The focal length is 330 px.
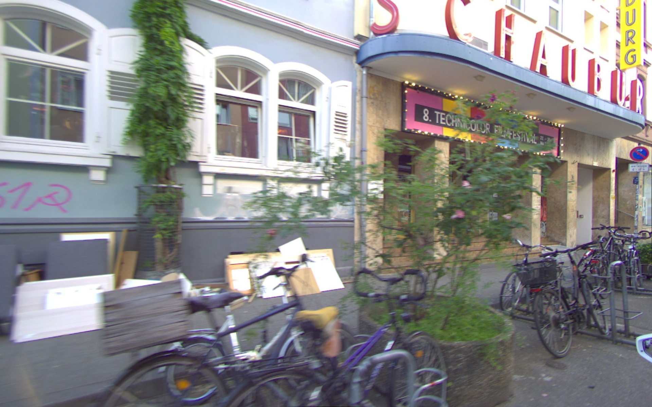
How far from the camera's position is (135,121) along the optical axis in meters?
4.69

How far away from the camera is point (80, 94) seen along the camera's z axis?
458 centimetres

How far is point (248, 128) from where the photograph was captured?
11.5m

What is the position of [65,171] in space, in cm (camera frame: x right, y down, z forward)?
(-342, -43, 435)

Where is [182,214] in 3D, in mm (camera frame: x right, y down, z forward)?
(-2226, 125, 5080)

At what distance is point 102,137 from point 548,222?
1279 centimetres

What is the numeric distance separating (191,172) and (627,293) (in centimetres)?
824

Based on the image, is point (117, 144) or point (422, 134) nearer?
point (117, 144)

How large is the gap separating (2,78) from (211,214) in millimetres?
3015

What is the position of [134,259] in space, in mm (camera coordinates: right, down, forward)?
(-2706, 723, 4676)

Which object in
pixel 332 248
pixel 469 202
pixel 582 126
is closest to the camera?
pixel 469 202

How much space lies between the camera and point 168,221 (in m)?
4.66

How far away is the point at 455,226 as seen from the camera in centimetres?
276

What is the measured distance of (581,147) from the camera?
1174cm

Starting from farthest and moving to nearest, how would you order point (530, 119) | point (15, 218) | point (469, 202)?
point (15, 218) > point (530, 119) > point (469, 202)

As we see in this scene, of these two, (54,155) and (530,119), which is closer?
(530,119)

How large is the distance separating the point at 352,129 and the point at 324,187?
14.4 feet

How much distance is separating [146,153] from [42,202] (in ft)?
4.47

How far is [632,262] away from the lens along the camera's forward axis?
302 inches

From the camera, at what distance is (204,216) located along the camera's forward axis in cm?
524

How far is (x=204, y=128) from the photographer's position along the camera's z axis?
5.13 m

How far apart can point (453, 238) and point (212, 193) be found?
12.7ft

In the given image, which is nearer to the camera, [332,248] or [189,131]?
[189,131]
